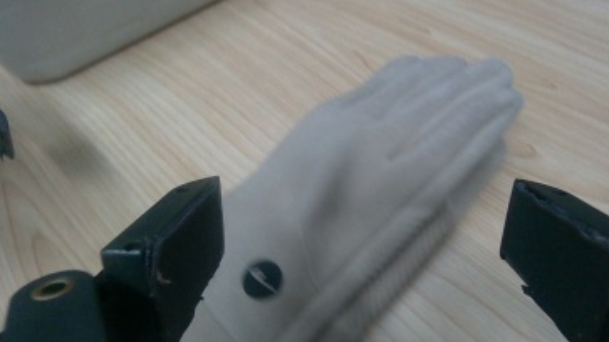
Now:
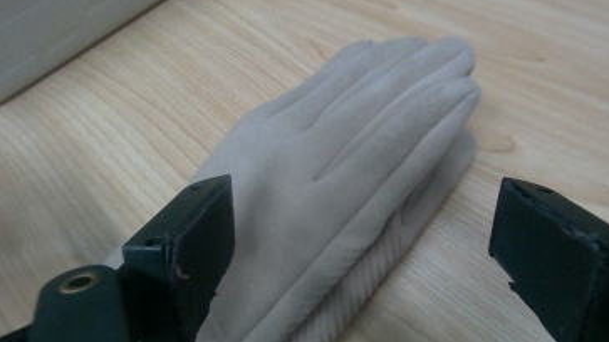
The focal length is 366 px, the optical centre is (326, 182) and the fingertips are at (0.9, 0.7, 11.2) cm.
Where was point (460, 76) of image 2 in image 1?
[505, 87]
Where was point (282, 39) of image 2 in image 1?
[330, 48]
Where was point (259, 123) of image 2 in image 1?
[335, 112]
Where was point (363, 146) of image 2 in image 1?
[432, 134]
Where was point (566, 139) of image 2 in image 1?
[576, 151]
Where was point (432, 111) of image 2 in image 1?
[486, 111]
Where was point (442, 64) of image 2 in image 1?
[489, 77]
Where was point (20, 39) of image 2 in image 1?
[92, 22]
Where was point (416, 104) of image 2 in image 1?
[473, 106]
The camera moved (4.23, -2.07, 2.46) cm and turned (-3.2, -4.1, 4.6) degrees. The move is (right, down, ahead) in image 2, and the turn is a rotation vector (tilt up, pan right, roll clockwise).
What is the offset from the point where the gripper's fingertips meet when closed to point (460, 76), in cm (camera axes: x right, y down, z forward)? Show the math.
In image 1: (505, 87)
Lens distortion: small
With the camera's turn undone = (505, 87) rotated by (3.2, 4.1, -4.6) degrees = (533, 45)
Parallax in x = 533 - 460 = 73 px
Pixels from centre = 533 - 326 = 207 px
Depth = (focal length × move right - pixels from centre × move ahead) / parallax = (366 × 4.23 - 207 × 2.46) / 73 = (1548.18 - 509.22) / 73 = 1038.96 / 73 = 14.2 cm
Right of the camera = (x - centre x) × depth / focal length = (460 - 326) × 14.2 / 366 = 5.2 cm
Down from the camera = (y - centre y) × depth / focal length = (76 - 182) × 14.2 / 366 = -4.1 cm
From the fingertips = (right, down, depth) - fingertips = (5.2, -4.1, 14.2) - (0.9, 0.7, 11.2) = (4.3, -4.8, 3.0) cm
If I closed now, would that point be between the fingertips? no
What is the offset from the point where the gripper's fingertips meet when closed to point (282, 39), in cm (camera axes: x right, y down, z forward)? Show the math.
In image 1: (330, 48)
Lens distortion: small
With the camera's turn undone = (330, 48) rotated by (3.2, 4.1, -4.6) degrees = (345, 23)
Parallax in x = 345 - 282 = 63 px
Pixels from centre = 345 - 326 = 19 px
Depth = (focal length × move right - pixels from centre × move ahead) / parallax = (366 × 4.23 - 19 × 2.46) / 63 = (1548.18 - 46.74) / 63 = 1501.44 / 63 = 23.8 cm
Right of the camera = (x - centre x) × depth / focal length = (282 - 326) × 23.8 / 366 = -2.9 cm
Down from the camera = (y - centre y) × depth / focal length = (39 - 182) × 23.8 / 366 = -9.3 cm
From the fingertips = (right, down, depth) - fingertips = (-2.9, -9.3, 23.8) - (0.9, 0.7, 11.2) = (-3.8, -10.0, 12.6) cm
If I closed now, would that point be between the fingertips? no
